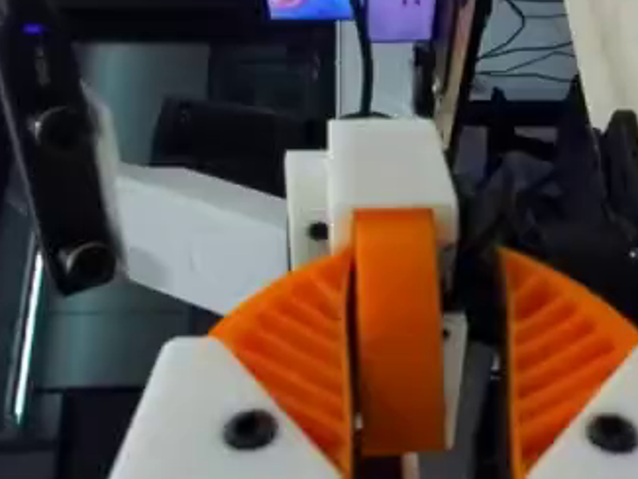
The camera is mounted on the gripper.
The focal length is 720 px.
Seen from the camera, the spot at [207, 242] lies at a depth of 29 cm.
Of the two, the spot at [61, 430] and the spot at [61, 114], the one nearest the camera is the spot at [61, 114].
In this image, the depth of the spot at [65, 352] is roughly 277 cm.
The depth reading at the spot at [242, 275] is 29 cm.
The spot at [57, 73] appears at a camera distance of 28 cm.
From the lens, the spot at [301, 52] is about 286 cm away.
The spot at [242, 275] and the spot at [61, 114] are 9 cm apart.
